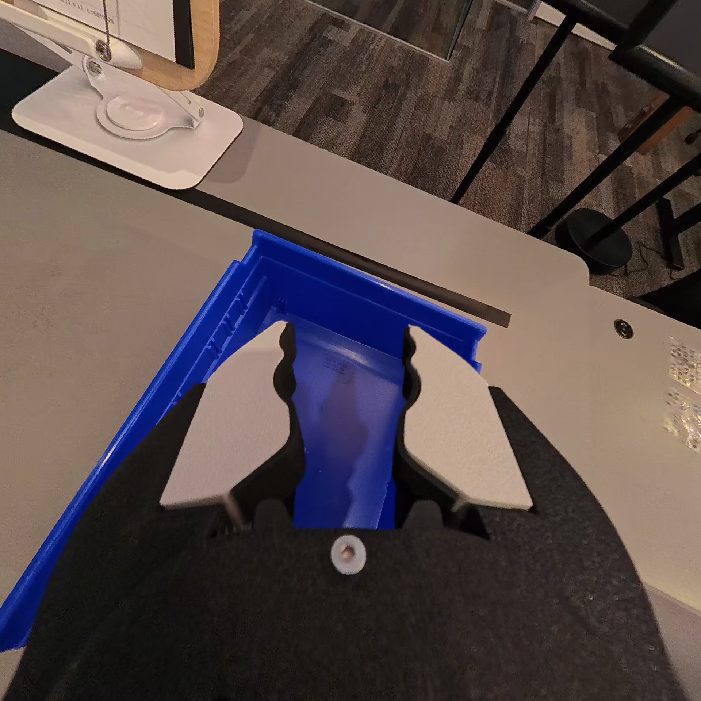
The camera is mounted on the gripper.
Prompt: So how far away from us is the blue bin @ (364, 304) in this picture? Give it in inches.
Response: 10.8 inches

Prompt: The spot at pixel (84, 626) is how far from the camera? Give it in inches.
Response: 1.7 inches

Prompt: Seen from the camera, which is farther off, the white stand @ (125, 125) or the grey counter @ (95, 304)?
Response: The white stand

